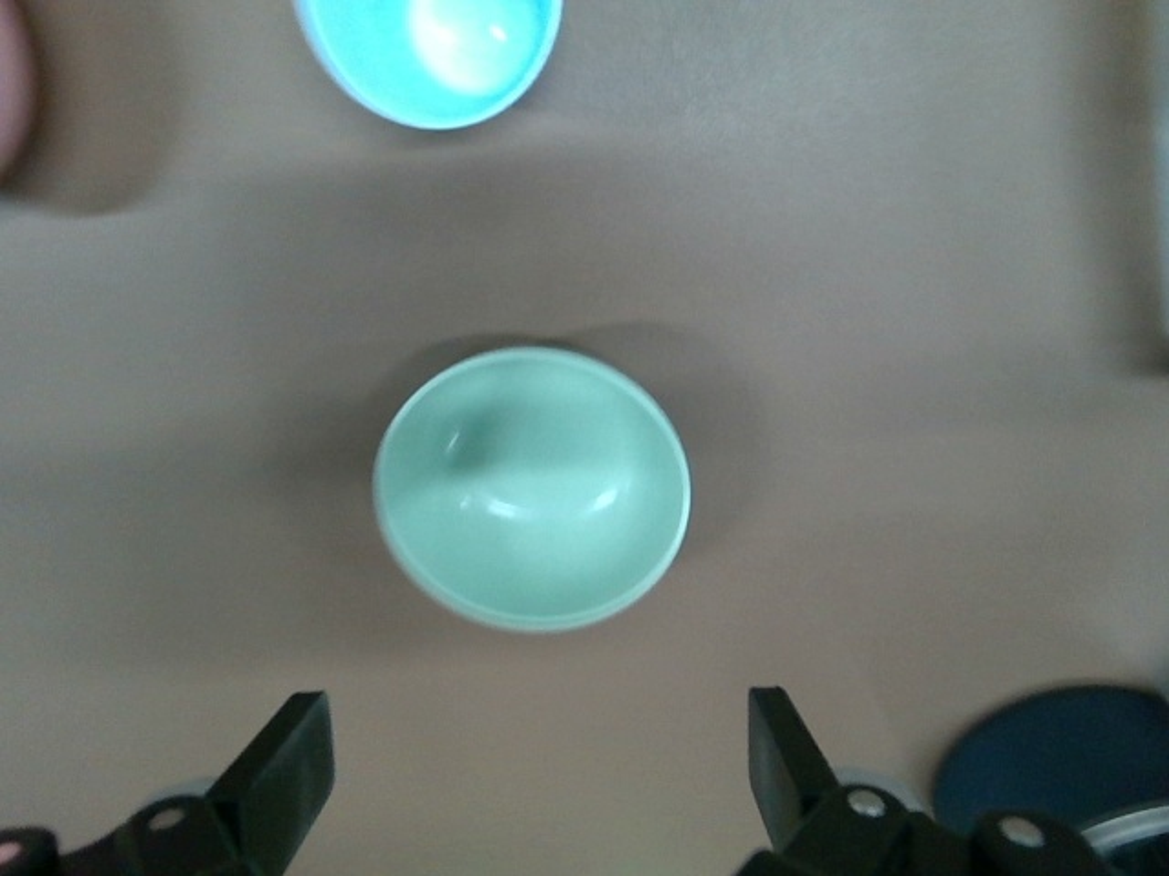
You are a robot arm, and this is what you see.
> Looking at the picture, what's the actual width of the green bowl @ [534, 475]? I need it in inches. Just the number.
5
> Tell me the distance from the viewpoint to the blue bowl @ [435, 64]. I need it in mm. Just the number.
283
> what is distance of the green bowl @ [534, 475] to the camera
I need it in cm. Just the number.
34
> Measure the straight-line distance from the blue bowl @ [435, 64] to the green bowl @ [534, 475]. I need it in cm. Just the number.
18
